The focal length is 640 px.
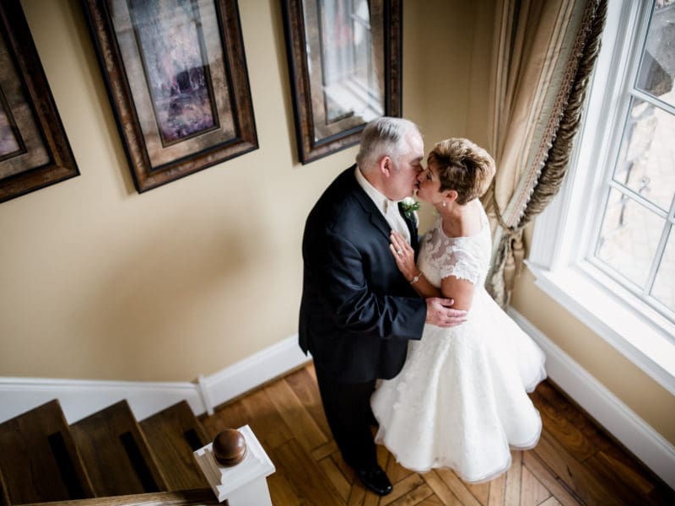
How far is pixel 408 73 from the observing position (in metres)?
2.76

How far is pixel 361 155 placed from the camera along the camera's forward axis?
7.00ft

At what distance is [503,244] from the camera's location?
2.98m

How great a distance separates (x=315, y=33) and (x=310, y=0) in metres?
0.12

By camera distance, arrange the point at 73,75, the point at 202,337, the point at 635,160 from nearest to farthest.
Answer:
the point at 73,75 → the point at 635,160 → the point at 202,337

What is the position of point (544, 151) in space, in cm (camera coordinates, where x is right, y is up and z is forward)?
(80, 39, 249)

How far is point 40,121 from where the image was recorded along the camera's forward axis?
2.06 meters

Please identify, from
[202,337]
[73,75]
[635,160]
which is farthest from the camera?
[202,337]

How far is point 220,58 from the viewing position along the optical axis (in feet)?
7.47

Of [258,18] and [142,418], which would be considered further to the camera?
[142,418]

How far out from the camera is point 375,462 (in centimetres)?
286

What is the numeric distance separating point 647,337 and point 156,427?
7.24 ft

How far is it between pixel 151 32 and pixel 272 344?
171 centimetres

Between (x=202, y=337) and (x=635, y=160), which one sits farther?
(x=202, y=337)

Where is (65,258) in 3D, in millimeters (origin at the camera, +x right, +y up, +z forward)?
(-1025, -21, 2407)

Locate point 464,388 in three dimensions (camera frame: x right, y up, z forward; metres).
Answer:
(0.48, -0.51, 2.44)

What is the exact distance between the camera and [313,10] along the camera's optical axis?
7.68 ft

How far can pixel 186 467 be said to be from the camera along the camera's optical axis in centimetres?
284

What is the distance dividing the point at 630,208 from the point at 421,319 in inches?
42.7

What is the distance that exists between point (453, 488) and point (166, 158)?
1842 mm

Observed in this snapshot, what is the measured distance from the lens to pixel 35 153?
2.12 meters

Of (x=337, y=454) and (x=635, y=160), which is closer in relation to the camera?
(x=635, y=160)

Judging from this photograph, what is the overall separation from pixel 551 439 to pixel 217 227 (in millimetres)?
1800
